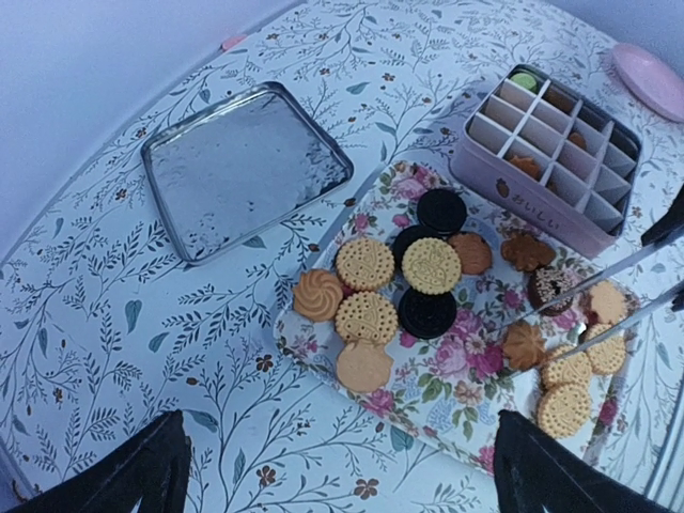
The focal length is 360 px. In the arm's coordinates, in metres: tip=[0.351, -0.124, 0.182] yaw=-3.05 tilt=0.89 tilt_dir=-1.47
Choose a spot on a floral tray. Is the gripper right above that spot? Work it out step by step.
Floral tray: pixel (447, 389)
Spot straight below the gripper: (344, 422)
Gap right in the picture ≈ 0.079 m
Gap up in the picture ≈ 0.022 m
Picture right, in the arm's axes = (cos(yaw), sin(yaw)) = (cos(-3.05), sin(-3.05)) = (-0.996, -0.091)
Picture up, in the arm's axes = (-sin(yaw), cos(yaw)) = (0.091, -0.996)
Move = gap right × picture right + gap up × picture up = 0.079 × (-0.996, -0.091) + 0.022 × (0.091, -0.996) = (-0.077, -0.029) m
Goal = tip + move = (0.351, -0.124) + (-0.077, -0.029) = (0.274, -0.153) m
Distance to move = √((-0.077)² + (-0.029)²) = 0.082 m
Lined up (within 0.02 m)? 0.082 ≥ 0.02, so no
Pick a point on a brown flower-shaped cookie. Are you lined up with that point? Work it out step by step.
Brown flower-shaped cookie: pixel (528, 253)
Spot straight below the gripper: (344, 422)
Gap right in the picture ≈ 0.166 m
Gap up in the picture ≈ 0.131 m
Picture right, in the arm's axes = (cos(yaw), sin(yaw)) = (cos(-3.05), sin(-3.05)) = (-0.996, -0.091)
Picture up, in the arm's axes = (-sin(yaw), cos(yaw)) = (0.091, -0.996)
Move = gap right × picture right + gap up × picture up = 0.166 × (-0.996, -0.091) + 0.131 × (0.091, -0.996) = (-0.153, -0.146) m
Goal = tip + move = (0.351, -0.124) + (-0.153, -0.146) = (0.198, -0.270) m
Distance to move = √((-0.153)² + (-0.146)²) = 0.211 m
Lined up (within 0.02 m)? 0.211 ≥ 0.02, so no
